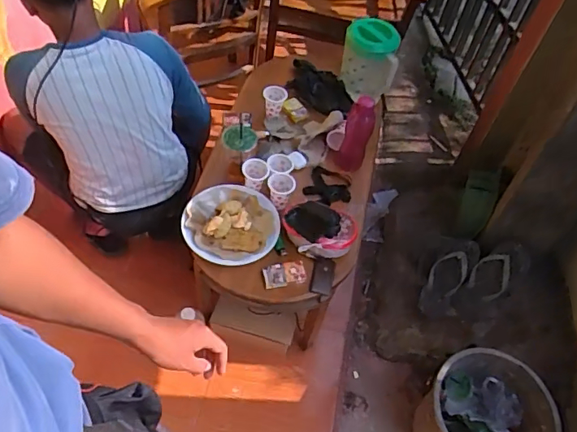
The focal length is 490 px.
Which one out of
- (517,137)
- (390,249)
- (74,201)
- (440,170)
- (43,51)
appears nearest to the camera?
(43,51)

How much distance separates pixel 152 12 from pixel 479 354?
4.682ft

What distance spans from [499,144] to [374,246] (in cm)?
57.1

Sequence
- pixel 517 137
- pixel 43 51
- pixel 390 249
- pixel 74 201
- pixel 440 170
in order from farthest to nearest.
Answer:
pixel 440 170 > pixel 390 249 > pixel 517 137 > pixel 74 201 > pixel 43 51

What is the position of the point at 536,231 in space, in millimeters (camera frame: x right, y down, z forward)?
(717, 43, 1411)

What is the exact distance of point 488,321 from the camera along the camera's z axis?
1.562 metres

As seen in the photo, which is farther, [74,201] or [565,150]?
[74,201]

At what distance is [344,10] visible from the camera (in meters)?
2.087

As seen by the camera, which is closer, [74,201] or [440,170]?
[74,201]

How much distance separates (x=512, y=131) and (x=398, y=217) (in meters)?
0.492

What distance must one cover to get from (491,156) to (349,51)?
0.651 metres

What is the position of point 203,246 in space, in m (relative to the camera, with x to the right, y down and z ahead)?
(-0.207, 0.074, 1.194)

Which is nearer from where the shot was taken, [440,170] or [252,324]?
[252,324]

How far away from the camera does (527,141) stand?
1527 millimetres

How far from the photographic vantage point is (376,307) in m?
1.696

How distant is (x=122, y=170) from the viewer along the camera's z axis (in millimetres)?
1335

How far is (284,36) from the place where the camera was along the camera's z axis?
235.4 cm

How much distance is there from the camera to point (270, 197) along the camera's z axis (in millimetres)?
1289

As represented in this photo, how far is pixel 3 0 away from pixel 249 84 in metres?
0.805

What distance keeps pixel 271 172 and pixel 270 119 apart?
0.931ft

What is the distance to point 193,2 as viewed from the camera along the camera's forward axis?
1.622 metres

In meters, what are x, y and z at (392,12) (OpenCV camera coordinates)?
(0.457, -0.890, 2.137)

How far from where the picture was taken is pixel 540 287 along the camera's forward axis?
4.885ft
